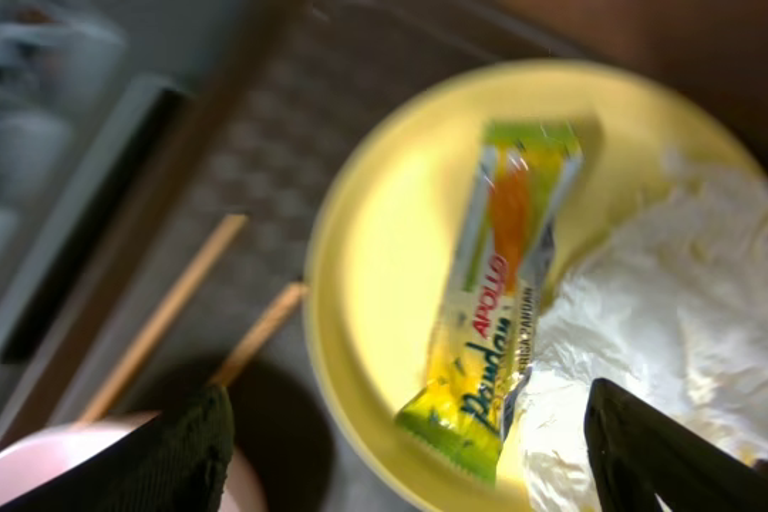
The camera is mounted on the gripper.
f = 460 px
gripper-frame vertical shift to the plate seen at (396,204): Up by 0.7 centimetres.
